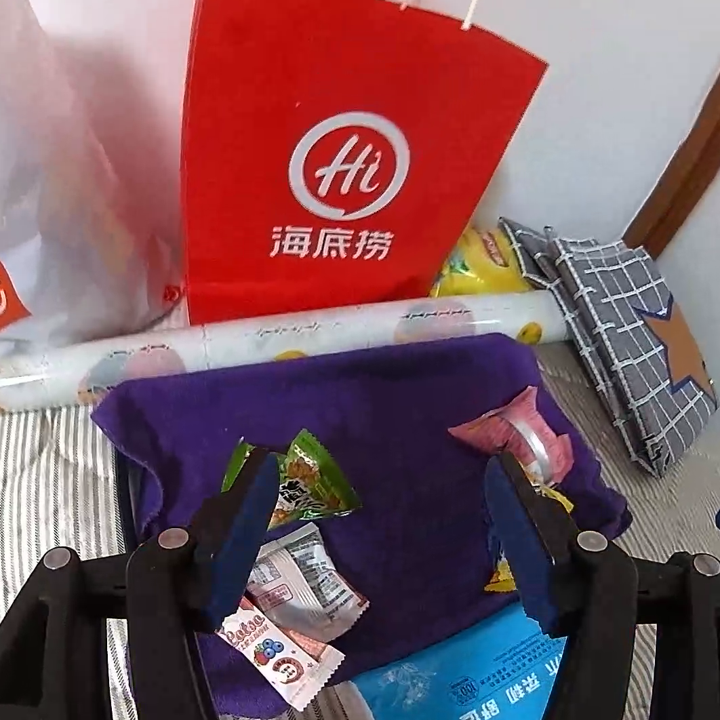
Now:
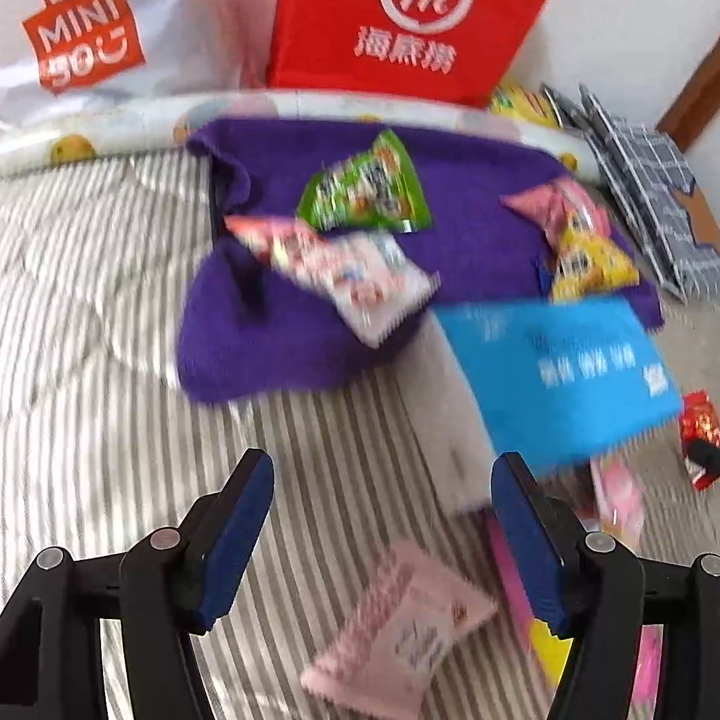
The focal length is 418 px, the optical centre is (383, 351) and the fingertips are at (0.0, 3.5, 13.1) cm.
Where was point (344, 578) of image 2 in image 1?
out of view
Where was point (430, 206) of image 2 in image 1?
[359, 489]
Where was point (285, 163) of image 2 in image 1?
[199, 430]
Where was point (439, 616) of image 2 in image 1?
out of view
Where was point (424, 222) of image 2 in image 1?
[353, 505]
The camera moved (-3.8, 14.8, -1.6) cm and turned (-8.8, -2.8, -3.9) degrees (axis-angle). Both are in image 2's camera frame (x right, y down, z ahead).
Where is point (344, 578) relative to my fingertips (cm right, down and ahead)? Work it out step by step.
Match in image 1: out of view, so can't triangulate
Estimated depth ≈ 16.7 cm
Right of the camera ≈ -1.7 cm
Down from the camera ≈ 10.1 cm
Offset = (right, down, depth) − fingertips = (-1.7, 10.1, 16.7) − (0.0, 3.5, 13.1) = (-1.7, 6.6, 3.6) cm
Between the fingers? no
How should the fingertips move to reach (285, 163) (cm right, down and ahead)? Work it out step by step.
Match in image 1: (199, 430)
Lens distortion: too large to triangulate
Estimated depth ≈ 29.7 cm
Right of the camera ≈ -7.7 cm
Down from the camera ≈ -14.7 cm
Offset = (right, down, depth) − fingertips = (-7.7, -14.7, 29.7) − (0.0, 3.5, 13.1) = (-7.7, -18.2, 16.6) cm
Between the fingers? no
